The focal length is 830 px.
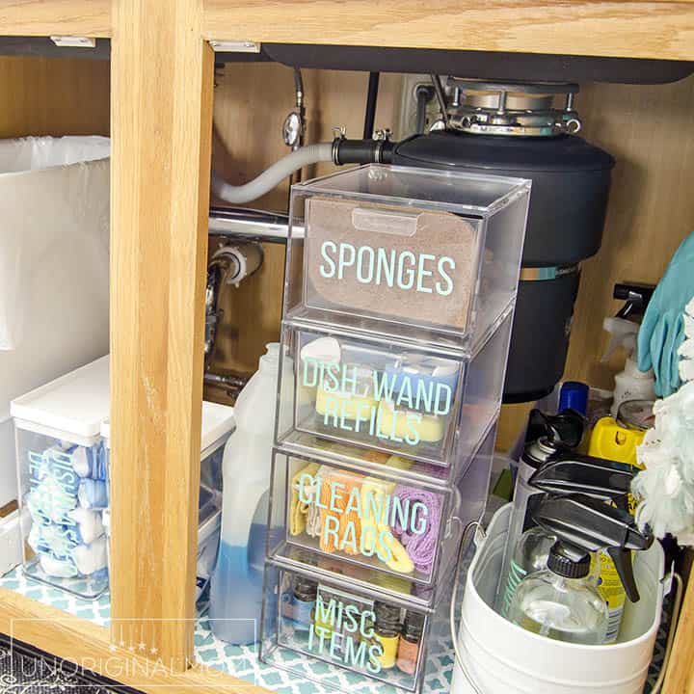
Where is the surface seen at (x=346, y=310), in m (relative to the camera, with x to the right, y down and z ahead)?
(0.00, -0.04, 0.85)

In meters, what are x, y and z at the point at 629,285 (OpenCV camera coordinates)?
(0.40, -0.09, 1.17)

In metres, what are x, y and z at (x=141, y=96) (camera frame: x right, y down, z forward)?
(-0.19, -0.23, 0.77)

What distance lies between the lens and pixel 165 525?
2.92 feet

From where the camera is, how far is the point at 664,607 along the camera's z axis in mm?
1075

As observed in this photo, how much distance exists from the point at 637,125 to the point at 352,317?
60 cm

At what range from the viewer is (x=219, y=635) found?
100cm

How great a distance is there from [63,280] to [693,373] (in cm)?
79

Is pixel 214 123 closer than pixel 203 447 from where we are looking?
No

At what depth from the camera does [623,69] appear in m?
0.76

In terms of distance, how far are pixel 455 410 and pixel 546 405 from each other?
54cm

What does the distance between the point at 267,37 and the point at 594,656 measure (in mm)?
624

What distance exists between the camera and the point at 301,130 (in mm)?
1296

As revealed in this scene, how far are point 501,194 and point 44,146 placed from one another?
72 cm

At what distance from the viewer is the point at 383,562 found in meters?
0.89

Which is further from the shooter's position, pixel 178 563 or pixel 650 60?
pixel 178 563

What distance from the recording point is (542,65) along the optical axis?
0.74 meters

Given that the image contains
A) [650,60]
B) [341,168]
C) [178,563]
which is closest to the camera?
[650,60]

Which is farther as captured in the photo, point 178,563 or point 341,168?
point 341,168

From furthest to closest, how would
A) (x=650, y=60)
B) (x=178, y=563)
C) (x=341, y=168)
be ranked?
(x=341, y=168), (x=178, y=563), (x=650, y=60)

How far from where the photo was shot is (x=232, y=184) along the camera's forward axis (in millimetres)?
1441

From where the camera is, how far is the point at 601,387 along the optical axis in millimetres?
1298

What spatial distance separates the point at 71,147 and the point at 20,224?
294 mm
